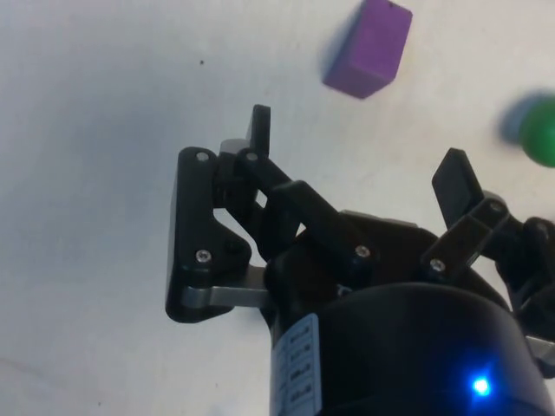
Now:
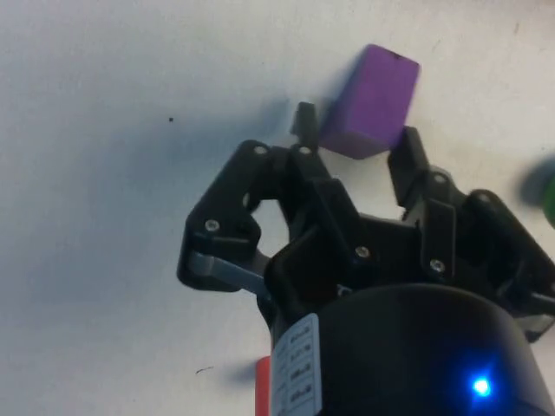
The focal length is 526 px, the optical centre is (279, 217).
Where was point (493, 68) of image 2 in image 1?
[471, 14]
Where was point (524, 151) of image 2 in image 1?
[502, 91]
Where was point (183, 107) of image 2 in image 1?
[211, 50]
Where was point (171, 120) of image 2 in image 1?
[202, 63]
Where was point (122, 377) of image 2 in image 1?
[155, 309]
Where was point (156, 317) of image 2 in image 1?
hidden
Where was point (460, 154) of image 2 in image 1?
[447, 94]
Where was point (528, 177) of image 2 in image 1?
[508, 116]
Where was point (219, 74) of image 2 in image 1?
[241, 21]
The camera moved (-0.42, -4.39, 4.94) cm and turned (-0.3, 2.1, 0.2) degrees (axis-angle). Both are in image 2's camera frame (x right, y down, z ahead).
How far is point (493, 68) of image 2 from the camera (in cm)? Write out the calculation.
Same point in image 1: (471, 14)
Lens distortion: small
Without the rotation = (471, 14) rotated by (0.3, -2.1, -0.2) degrees = (449, 13)
Disparity in y = 13 - 68 = -55 px
Pixels from centre = 13 - 217 = -204 px
Depth = (focal length * move down - pixels from centre * move ahead) / disparity = (526 * (-4.39) - (-204) * 4.94) / (-55) = (-2309.14 - (-1007.76)) / (-55) = -1301.38 / (-55) = 23.7 cm
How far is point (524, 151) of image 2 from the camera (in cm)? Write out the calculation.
Same point in image 1: (502, 91)
Lens distortion: small
Without the rotation = (502, 91) rotated by (0.3, -2.1, -0.2) degrees = (479, 89)
Disparity in y = 89 - 151 = -62 px
Pixels from centre = 89 - 217 = -128 px
Depth = (focal length * move down - pixels from centre * move ahead) / disparity = (526 * (-4.39) - (-128) * 4.94) / (-62) = (-2309.14 - (-632.32)) / (-62) = -1676.82 / (-62) = 27.0 cm
